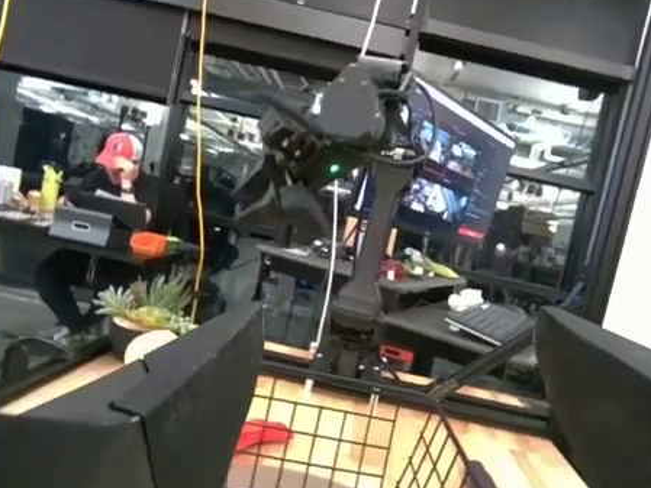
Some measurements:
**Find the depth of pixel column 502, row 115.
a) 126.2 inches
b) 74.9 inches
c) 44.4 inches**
a

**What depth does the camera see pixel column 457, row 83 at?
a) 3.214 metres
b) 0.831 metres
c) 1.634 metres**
a

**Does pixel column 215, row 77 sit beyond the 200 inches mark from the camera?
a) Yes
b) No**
b

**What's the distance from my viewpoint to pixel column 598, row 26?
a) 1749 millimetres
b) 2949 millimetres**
b

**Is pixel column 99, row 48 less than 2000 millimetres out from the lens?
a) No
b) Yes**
a

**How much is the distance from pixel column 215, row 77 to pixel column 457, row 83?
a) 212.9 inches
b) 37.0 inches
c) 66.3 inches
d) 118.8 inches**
c

